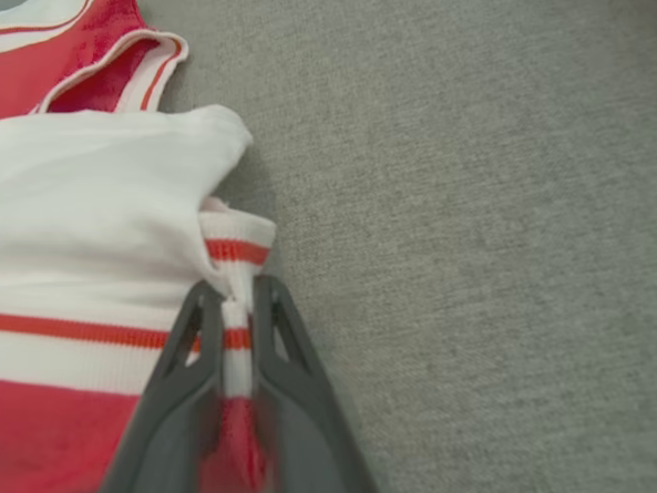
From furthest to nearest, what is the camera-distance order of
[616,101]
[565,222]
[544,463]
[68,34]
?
[68,34], [616,101], [565,222], [544,463]

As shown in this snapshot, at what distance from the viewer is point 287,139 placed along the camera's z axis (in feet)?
0.58

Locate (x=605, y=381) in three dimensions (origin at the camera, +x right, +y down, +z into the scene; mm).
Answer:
(56, 28, 124)

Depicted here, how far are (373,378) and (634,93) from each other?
0.361ft

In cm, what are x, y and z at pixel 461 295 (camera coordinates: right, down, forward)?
(3.1, 1.2, 13.8)

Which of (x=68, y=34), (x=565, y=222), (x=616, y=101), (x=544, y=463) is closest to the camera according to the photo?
(x=544, y=463)

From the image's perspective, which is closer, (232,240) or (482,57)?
(232,240)

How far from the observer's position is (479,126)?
0.17m

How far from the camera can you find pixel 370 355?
0.433 feet

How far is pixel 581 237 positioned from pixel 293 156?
0.262ft

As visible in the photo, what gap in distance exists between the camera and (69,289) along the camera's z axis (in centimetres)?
12.0

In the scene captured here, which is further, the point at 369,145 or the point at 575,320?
the point at 369,145

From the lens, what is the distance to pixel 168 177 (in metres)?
0.13

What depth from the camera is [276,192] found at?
16.4 centimetres

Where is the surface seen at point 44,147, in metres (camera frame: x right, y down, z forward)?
(-0.080, -0.028, 0.143)

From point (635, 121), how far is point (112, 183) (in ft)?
0.46

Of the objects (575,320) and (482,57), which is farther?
(482,57)

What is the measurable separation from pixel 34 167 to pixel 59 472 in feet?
0.26

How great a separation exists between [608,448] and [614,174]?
0.07m

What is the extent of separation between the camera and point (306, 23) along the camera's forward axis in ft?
0.71

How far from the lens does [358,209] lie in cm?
15.6

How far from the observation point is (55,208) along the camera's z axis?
124 mm

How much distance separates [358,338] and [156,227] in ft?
0.18
